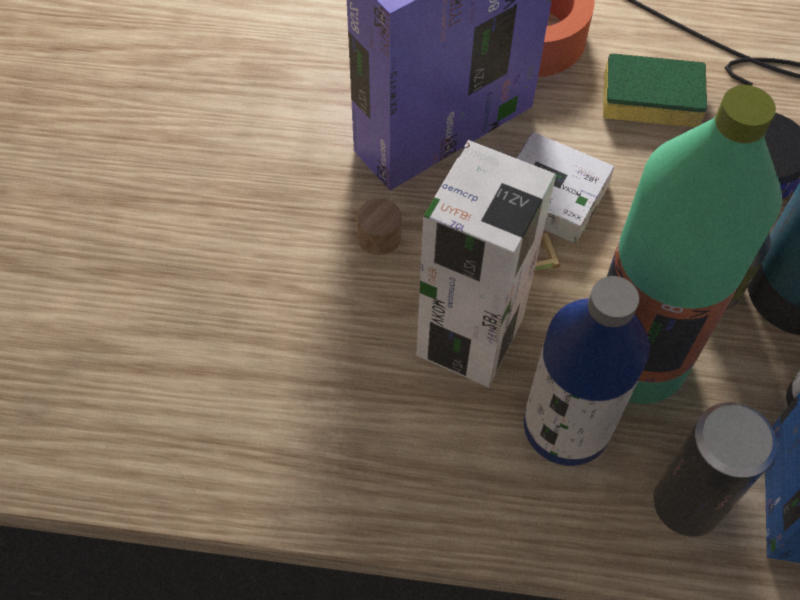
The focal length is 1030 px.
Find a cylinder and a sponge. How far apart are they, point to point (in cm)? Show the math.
Cylinder: pixel (378, 226), depth ≈ 87.6 cm
Sponge: pixel (655, 90), depth ≈ 96.3 cm
Gap across the image ≈ 29.0 cm
Depth gap = 96.3 - 87.6 = 8.7 cm
Straight-line distance = sqrt(gap across the image^2 + depth gap^2) = sqrt(29.0^2 + 8.7^2) = 30.3 cm
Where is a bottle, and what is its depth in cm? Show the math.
Position in the image: (697, 233)
Edges: (630, 209), (745, 273)
Size in the image = sqrt((745 - 630)^2 + (273 - 209)^2) = 132 px
Physical size ≈ 8.6 cm
Depth = focal length * physical size / size in the image = 1030 * 8.6 / 132 = 67.1 cm
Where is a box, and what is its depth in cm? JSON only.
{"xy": [571, 184], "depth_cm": 90.7}
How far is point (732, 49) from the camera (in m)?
1.02
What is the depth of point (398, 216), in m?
0.88
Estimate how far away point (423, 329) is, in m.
0.81
